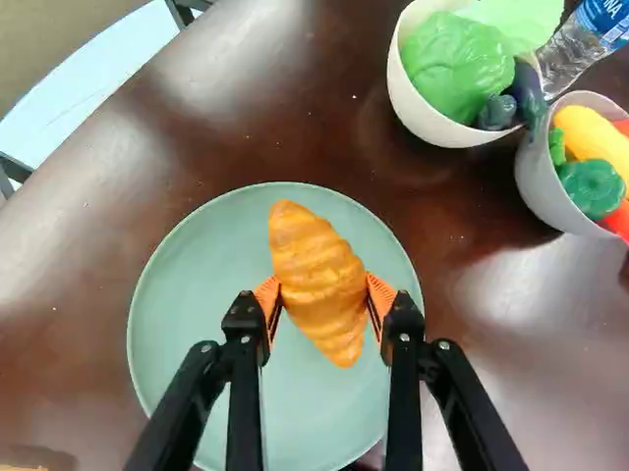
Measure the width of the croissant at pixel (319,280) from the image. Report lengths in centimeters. The width across the croissant at pixel (319,280) works out to 6.3cm.
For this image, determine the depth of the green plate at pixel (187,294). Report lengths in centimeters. The camera depth at the green plate at pixel (187,294) is 20.7cm.
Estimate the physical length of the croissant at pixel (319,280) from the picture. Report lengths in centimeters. Tip to tip, the croissant at pixel (319,280) measures about 13.6cm.
